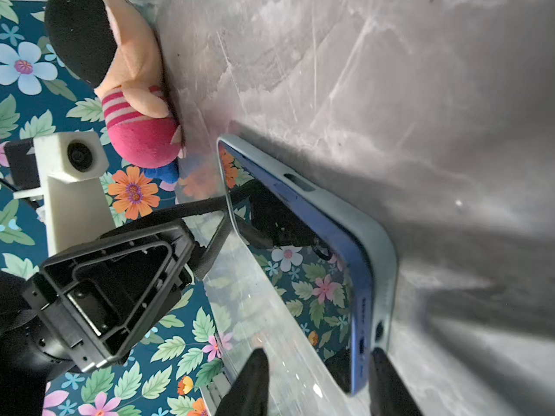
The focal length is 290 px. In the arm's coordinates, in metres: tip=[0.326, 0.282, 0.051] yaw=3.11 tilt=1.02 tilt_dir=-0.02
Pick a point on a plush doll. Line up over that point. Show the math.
Plush doll: pixel (103, 40)
Going straight down, the gripper lands at: (357, 332)
Error right in the picture: about -0.322 m
Error up in the picture: about 0.085 m
Picture right, in the arm's axes = (cos(yaw), sin(yaw)) = (cos(3.11), sin(3.11)) = (-1.000, 0.032)
Picture up, in the arm's axes = (-sin(yaw), cos(yaw)) = (-0.032, -1.000)
Move = error right * picture right + error up * picture up = -0.322 * (-1.000, 0.032) + 0.085 * (-0.032, -1.000) = (0.319, -0.095) m
Goal = tip + move = (0.326, 0.282) + (0.319, -0.095) = (0.645, 0.187) m
Distance to move = sqrt(0.319^2 + (-0.095)^2) = 0.333 m
Lined up before the move (within 0.02 m)? 0.333 >= 0.02, so no
